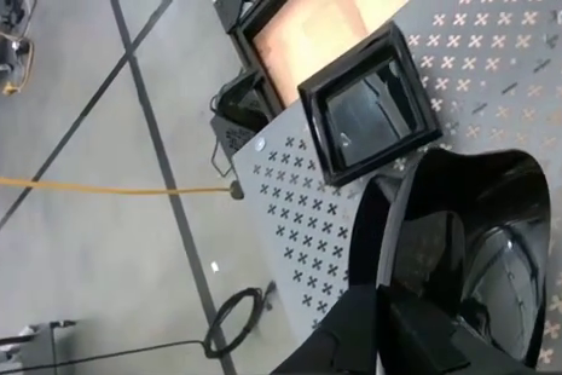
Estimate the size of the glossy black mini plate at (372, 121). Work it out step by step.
Actual span ~ 6.5 cm
Edge pixels: (310, 130), (419, 78)
Span in the image = sqrt((419 - 310)**2 + (130 - 78)**2) = 121 px
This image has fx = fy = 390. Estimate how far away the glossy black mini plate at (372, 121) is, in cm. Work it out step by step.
Distance = focal length * actual span / span in the image = 390 * 6.5 / 121 = 21.0 cm
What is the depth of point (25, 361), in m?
2.296
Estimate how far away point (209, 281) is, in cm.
172.9
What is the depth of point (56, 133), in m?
2.677
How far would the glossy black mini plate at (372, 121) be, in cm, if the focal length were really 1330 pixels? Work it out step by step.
Distance = focal length * actual span / span in the image = 1330 * 6.5 / 121 = 71.4 cm
